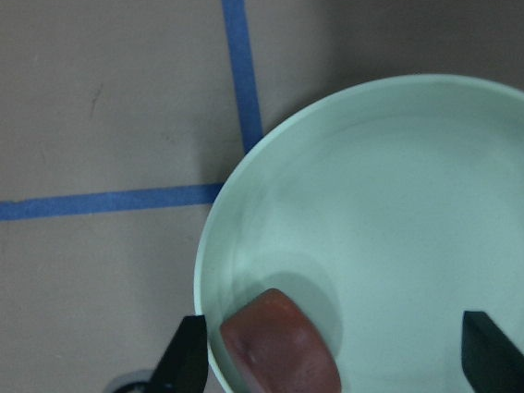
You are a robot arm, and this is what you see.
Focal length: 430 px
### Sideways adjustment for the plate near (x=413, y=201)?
4.2 cm to the right, approximately.

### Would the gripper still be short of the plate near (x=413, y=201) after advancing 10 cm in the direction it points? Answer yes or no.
No.

